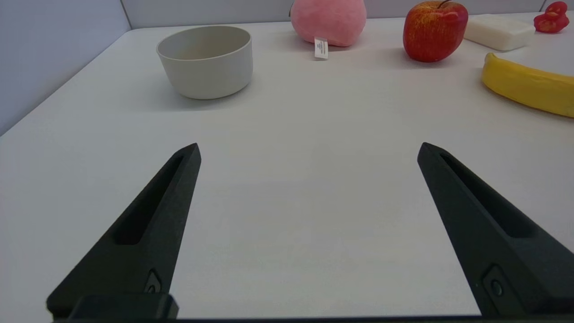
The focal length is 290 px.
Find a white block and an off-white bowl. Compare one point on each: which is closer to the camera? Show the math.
White block: pixel (505, 34), depth ≈ 41.1 cm
Off-white bowl: pixel (202, 73), depth ≈ 31.1 cm
Compare the depths: 31.1 < 41.1
Closer: off-white bowl
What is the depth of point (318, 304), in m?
0.171
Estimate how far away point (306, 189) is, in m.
0.237
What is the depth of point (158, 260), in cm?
7.9
